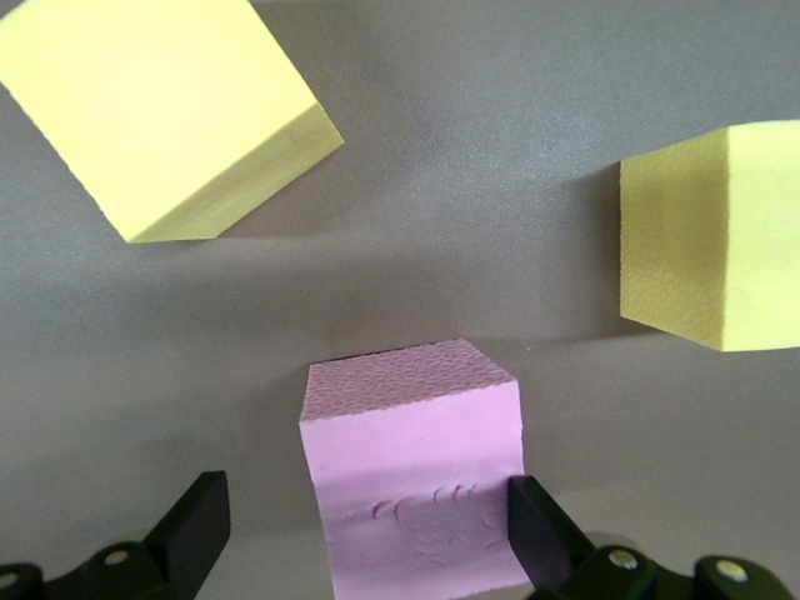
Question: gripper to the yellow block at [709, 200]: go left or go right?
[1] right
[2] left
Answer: 1

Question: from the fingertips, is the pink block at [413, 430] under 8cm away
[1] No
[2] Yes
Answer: 2

